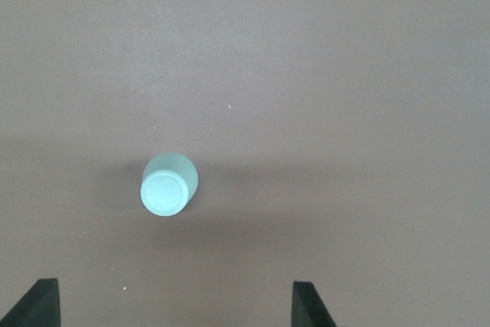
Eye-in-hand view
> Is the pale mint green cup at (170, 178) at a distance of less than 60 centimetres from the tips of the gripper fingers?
yes
